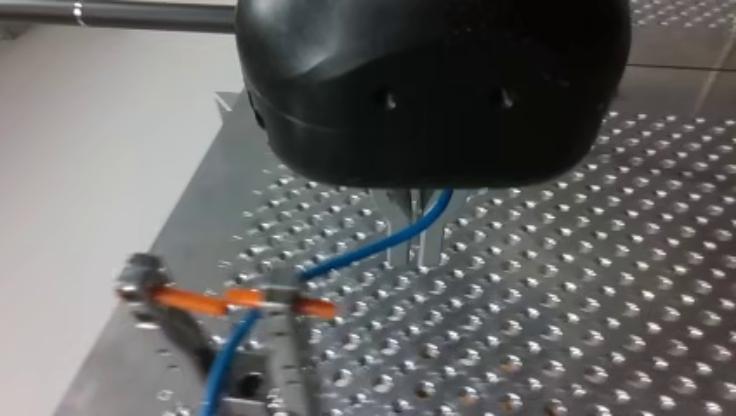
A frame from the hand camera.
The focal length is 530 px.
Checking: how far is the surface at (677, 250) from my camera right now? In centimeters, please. 30.1 cm from the camera.
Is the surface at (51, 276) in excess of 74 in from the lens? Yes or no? no
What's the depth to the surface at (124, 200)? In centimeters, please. Estimated at 139.7 cm.
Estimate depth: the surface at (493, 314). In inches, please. Roughly 11.0 in from the viewpoint.
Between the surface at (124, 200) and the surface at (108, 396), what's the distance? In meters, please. Estimated: 1.264 m.
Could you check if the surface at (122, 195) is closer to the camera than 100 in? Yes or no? yes
